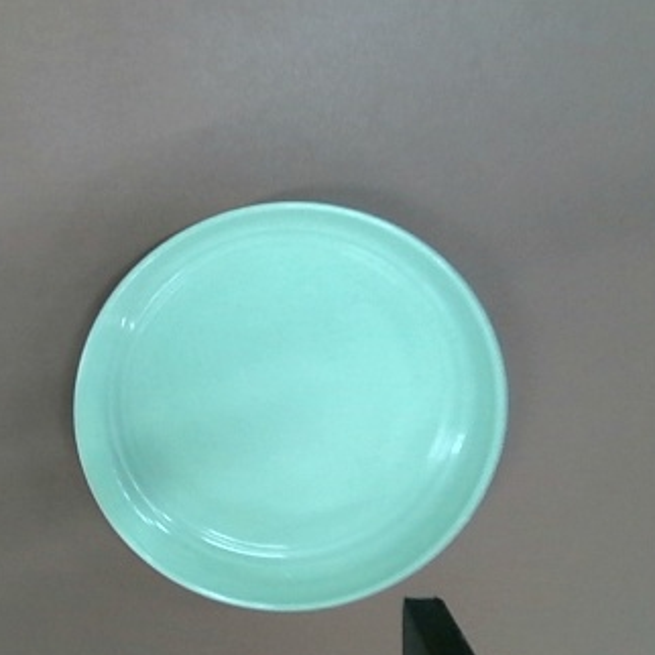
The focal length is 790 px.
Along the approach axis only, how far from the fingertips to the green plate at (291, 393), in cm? 21.8 centimetres
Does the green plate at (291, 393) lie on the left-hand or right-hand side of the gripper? right
